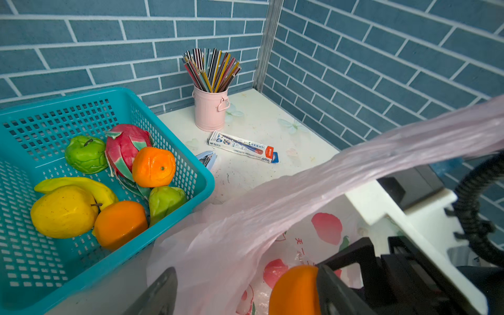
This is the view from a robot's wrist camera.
How much do the fingers need to go left or right to get in line with the orange at column 121, row 220?
Answer:
left 196 millimetres
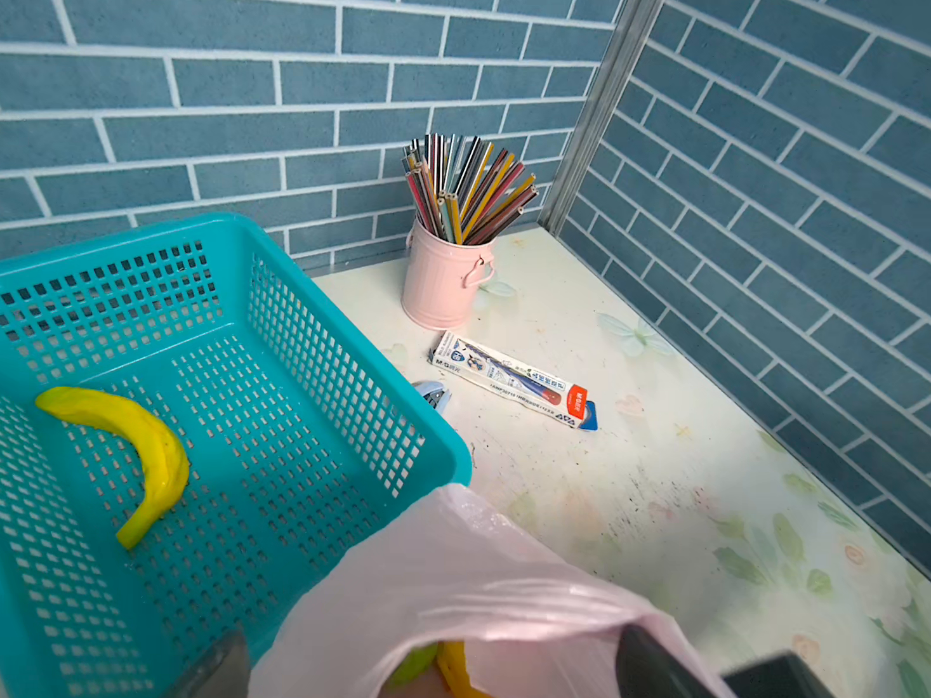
How much do the fingers need to go left or right to get in line with the teal basket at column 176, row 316?
Answer:
left 249 millimetres
